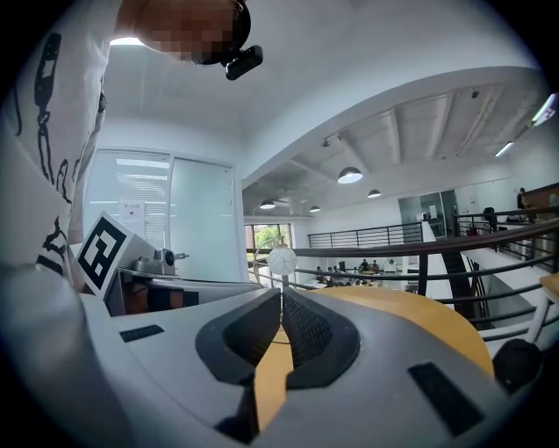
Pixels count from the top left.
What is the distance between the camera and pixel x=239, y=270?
About 183.0 cm
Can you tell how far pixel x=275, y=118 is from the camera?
About 158.6 cm
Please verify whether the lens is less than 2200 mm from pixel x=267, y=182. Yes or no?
No
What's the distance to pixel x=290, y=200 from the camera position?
About 539.8 cm
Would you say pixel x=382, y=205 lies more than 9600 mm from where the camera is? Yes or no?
No
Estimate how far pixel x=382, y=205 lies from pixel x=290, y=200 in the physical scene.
About 385.2 cm
